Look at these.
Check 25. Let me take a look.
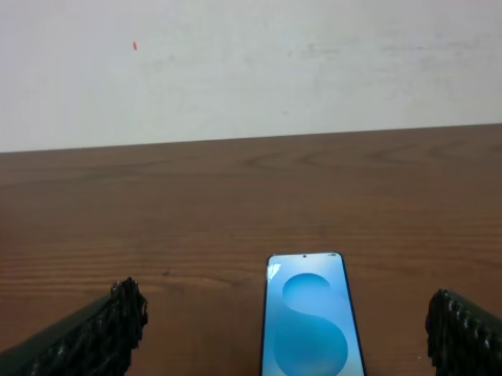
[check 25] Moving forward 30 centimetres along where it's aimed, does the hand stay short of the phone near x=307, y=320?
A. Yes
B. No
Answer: B
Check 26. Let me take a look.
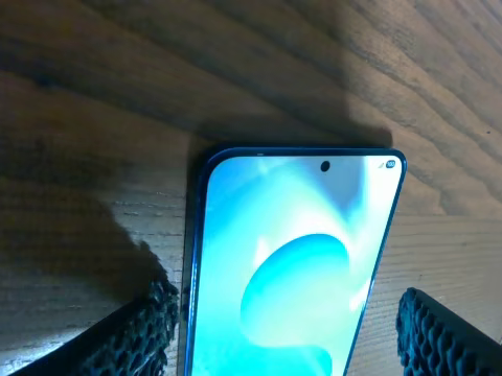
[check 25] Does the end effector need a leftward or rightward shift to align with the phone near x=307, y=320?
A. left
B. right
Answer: B
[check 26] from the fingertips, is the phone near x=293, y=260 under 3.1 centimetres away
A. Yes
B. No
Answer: A
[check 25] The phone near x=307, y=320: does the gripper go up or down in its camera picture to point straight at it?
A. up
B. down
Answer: B
